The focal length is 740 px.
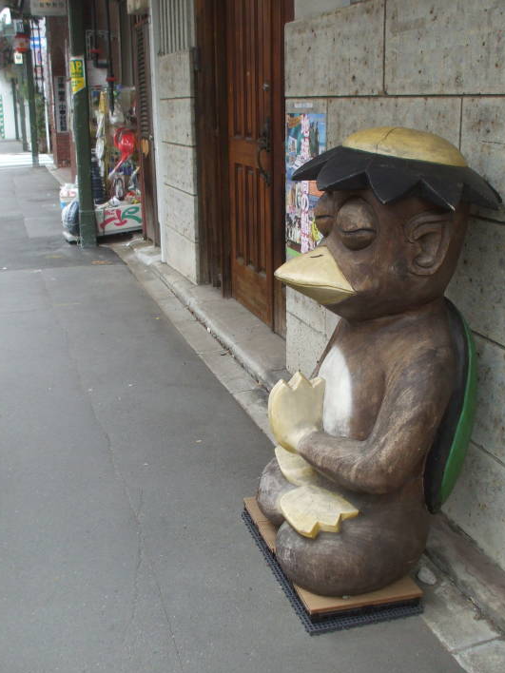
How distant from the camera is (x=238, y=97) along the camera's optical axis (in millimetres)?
5880

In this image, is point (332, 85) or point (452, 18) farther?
point (332, 85)

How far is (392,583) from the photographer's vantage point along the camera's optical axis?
8.80ft

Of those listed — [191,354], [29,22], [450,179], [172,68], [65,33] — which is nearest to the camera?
[450,179]

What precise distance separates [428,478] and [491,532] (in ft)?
1.28

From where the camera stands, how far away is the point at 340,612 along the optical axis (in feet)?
8.57

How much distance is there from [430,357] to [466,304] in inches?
19.0

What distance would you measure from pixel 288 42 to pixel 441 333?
7.52 feet

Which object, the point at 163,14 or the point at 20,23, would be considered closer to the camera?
the point at 163,14

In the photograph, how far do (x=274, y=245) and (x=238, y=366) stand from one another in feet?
2.99

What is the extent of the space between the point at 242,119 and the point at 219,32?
0.84 m

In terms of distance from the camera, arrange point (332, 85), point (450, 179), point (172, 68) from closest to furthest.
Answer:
1. point (450, 179)
2. point (332, 85)
3. point (172, 68)

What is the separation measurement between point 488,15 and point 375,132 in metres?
0.55

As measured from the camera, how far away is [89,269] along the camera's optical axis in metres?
8.34

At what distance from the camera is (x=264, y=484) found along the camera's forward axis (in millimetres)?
3017

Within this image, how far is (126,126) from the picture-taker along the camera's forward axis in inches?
407

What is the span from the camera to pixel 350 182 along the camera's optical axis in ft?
7.66

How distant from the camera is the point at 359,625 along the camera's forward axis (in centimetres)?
260

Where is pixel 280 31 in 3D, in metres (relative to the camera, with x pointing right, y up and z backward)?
(0.18, 2.03, -4.92)

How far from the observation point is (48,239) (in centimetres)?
1024

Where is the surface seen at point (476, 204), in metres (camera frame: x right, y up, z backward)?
(0.76, 0.45, -2.50)

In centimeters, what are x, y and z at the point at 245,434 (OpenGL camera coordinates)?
(-4, -55, -420)

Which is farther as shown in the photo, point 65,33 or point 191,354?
point 65,33
